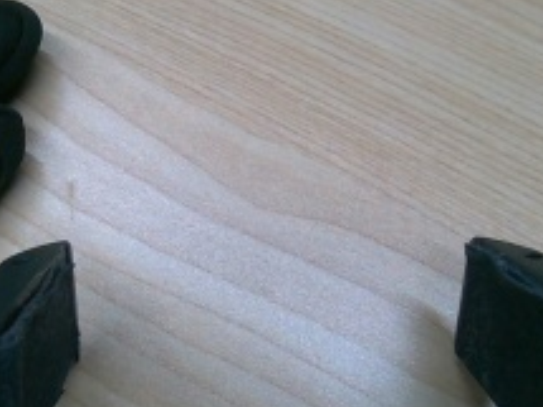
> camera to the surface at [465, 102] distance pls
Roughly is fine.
Roughly 15 centimeters.
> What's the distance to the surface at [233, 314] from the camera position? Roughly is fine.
Roughly 11 centimeters.
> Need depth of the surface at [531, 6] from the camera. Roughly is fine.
Roughly 17 centimeters.
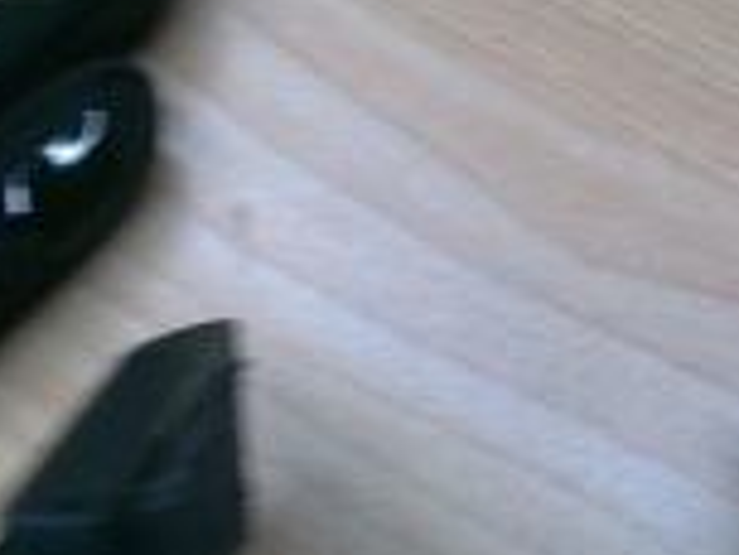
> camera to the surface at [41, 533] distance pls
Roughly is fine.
Roughly 7 centimeters.
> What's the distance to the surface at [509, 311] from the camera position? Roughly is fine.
Roughly 12 centimeters.
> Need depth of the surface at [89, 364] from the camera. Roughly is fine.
Roughly 12 centimeters.
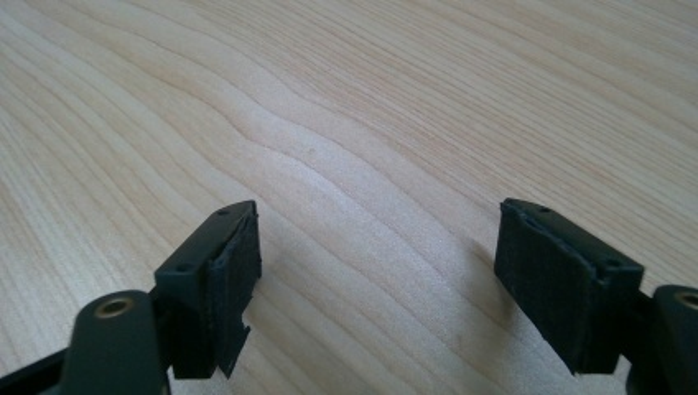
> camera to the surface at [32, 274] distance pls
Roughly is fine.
Roughly 10 centimeters.
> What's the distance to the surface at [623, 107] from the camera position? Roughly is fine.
Roughly 14 centimeters.
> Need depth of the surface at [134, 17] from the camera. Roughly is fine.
Roughly 16 centimeters.
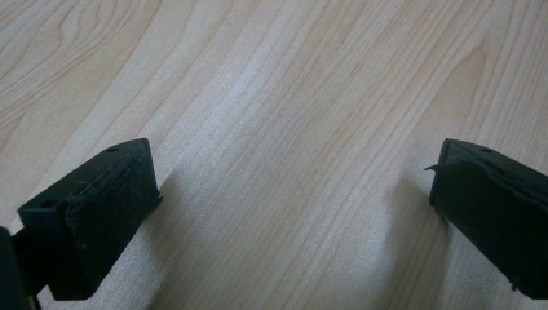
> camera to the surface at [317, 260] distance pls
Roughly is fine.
Roughly 9 centimeters.
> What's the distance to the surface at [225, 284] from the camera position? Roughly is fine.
Roughly 8 centimeters.
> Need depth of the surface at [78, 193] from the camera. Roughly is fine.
Roughly 6 centimeters.
